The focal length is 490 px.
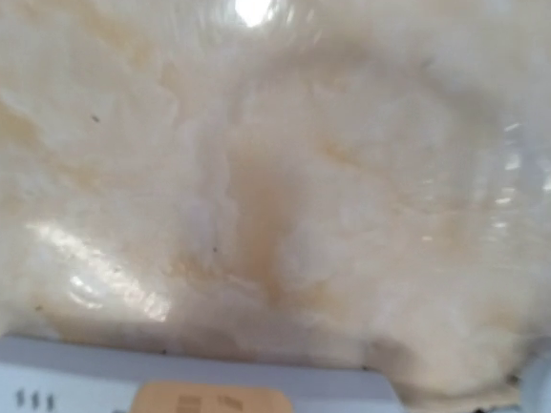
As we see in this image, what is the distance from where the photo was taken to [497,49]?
0.17 metres

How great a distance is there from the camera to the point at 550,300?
198 mm

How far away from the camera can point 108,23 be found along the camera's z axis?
6.46 inches

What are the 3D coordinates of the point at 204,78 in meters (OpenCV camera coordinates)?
(-0.025, -0.046, 0.171)

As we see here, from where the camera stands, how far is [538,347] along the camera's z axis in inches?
8.01

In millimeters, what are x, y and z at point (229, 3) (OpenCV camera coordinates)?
(-16, -72, 165)

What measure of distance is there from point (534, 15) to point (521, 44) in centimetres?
1.3

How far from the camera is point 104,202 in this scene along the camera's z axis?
18.0 centimetres

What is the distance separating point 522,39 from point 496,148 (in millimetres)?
44

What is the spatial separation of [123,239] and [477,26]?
0.16 metres

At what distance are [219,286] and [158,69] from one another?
0.282ft

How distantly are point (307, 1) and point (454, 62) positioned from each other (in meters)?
0.06

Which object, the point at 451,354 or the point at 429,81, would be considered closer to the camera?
the point at 429,81

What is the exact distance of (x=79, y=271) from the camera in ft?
0.61

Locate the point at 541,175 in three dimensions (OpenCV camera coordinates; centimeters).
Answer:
(10.9, -1.3, 18.5)

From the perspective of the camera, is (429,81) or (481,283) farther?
(481,283)

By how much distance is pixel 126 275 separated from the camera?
0.614 ft

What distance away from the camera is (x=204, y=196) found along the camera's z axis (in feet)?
0.59

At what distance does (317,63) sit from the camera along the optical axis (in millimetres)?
171

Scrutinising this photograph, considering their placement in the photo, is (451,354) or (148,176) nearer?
(148,176)

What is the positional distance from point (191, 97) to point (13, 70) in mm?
69
